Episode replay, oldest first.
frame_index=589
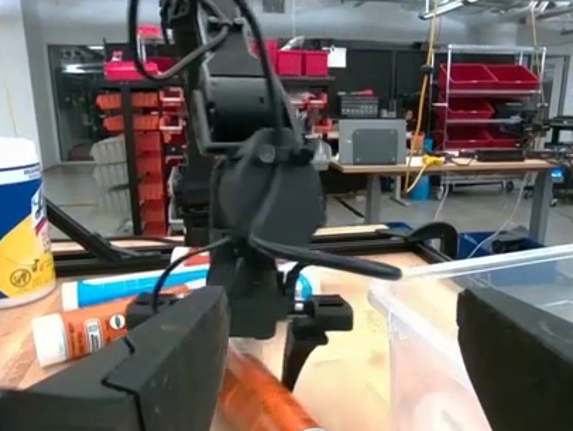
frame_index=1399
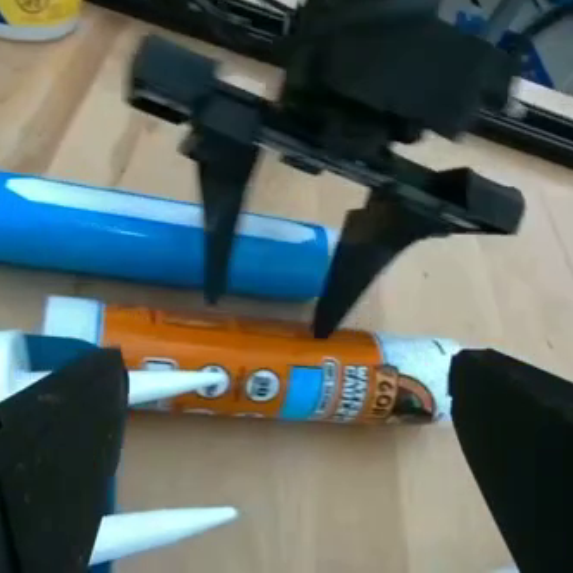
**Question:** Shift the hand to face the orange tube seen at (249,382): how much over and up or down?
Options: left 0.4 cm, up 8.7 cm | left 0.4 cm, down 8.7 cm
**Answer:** left 0.4 cm, down 8.7 cm

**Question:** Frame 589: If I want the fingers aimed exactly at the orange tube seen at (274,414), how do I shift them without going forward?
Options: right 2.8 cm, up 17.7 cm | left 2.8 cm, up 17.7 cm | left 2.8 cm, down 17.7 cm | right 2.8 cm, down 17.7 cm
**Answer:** left 2.8 cm, down 17.7 cm

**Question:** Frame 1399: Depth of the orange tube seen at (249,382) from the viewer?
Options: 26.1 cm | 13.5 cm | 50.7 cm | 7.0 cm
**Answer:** 26.1 cm

